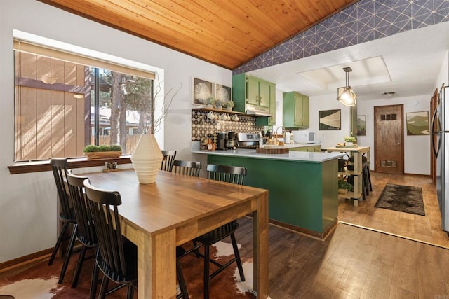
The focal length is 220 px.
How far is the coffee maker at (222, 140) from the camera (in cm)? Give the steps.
Edges: (222, 132), (222, 150)
Physical size ≈ 30.2 cm
Size in pixels = 150 - 132 = 18 px
Depth = focal length × physical size / size in pixels = 220 × 30.2 / 18 = 369.1 cm
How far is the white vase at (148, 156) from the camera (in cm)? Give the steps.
Edges: (140, 136), (155, 182)
Physical size ≈ 37.8 cm
Size in pixels = √((155 - 140)² + (182 - 136)²) = 48 px
Depth = focal length × physical size / size in pixels = 220 × 37.8 / 48 = 173.2 cm
